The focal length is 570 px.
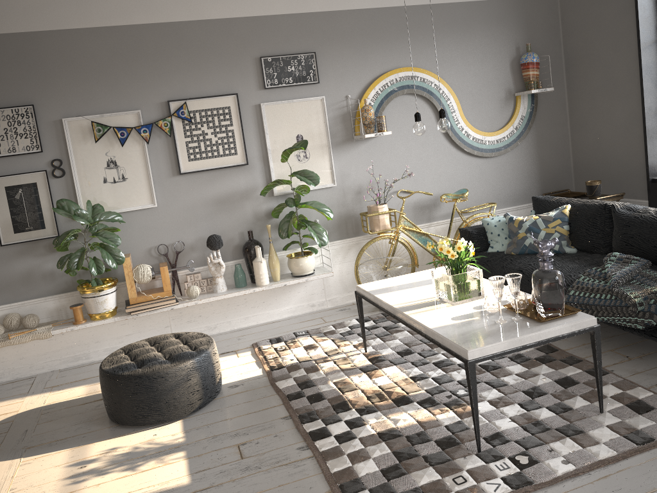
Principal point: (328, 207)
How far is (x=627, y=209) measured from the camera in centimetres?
399

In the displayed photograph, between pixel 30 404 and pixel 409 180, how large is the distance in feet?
11.6

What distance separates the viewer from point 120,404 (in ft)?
10.9

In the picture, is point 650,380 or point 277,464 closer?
point 277,464

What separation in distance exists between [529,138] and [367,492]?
167 inches

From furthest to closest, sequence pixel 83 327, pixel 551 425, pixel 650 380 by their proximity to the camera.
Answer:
1. pixel 83 327
2. pixel 650 380
3. pixel 551 425

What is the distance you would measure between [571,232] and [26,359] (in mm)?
4374

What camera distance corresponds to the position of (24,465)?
309cm

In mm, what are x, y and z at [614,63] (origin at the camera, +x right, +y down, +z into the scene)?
(2605, -1310, 5173)

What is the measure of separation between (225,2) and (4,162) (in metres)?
2.14

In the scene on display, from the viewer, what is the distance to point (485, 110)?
218 inches

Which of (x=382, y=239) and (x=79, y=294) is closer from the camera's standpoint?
(x=79, y=294)

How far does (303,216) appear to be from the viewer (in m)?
4.96

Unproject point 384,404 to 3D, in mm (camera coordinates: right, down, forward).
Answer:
(314, 1101, 3173)

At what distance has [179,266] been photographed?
4772 mm

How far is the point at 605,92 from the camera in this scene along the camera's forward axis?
210 inches

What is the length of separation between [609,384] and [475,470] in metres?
1.09

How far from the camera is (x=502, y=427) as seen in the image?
9.09ft

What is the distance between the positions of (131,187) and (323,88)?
184cm

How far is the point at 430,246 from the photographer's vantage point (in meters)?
3.32

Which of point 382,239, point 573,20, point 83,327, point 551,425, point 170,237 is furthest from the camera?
point 573,20

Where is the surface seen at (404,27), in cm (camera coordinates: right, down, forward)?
(70, -165, 522)

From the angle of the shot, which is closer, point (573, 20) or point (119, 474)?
point (119, 474)
